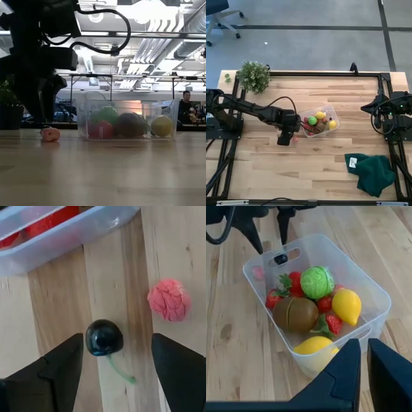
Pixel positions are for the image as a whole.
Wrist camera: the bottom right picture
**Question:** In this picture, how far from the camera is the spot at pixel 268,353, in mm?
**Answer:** around 378 mm

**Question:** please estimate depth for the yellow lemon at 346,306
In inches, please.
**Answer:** around 12.8 in

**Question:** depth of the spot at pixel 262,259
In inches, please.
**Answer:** around 15.5 in

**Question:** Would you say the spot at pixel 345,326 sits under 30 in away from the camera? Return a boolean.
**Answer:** true

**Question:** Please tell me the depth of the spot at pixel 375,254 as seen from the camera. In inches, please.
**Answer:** around 19.0 in

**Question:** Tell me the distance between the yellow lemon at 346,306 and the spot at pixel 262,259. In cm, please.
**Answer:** around 15.5 cm

